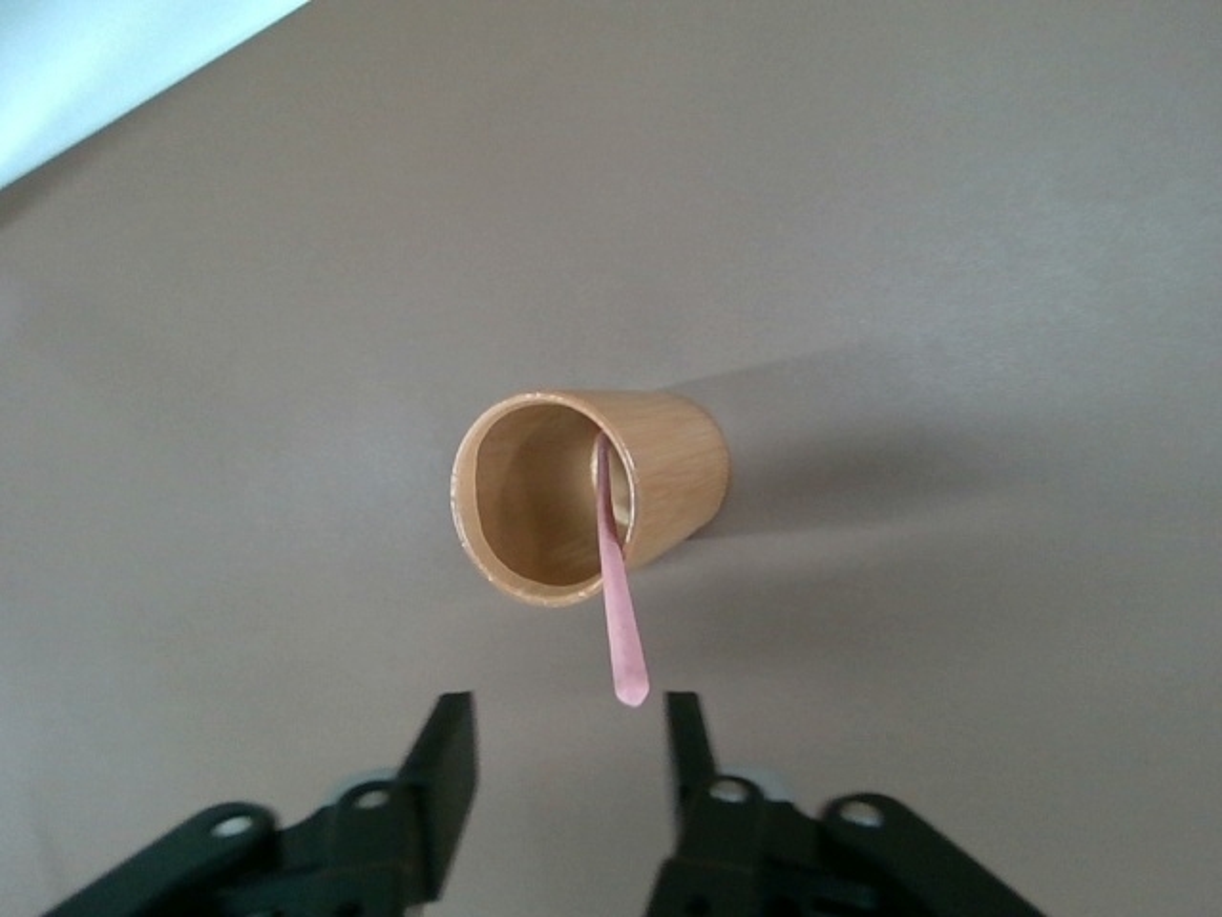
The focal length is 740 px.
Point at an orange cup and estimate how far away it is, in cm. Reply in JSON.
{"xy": [659, 461], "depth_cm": 29.2}
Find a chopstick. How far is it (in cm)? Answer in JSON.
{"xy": [615, 591], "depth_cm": 23.2}
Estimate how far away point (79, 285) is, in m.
0.561
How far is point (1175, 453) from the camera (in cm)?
30.9
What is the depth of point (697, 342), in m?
0.383
